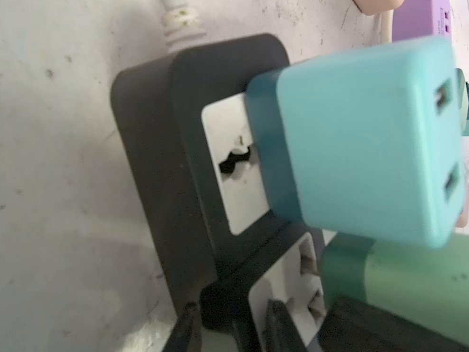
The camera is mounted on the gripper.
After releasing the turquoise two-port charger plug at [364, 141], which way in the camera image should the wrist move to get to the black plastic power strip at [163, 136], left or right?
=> Left.
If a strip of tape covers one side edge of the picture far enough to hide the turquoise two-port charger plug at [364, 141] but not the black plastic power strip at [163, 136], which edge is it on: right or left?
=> Right.
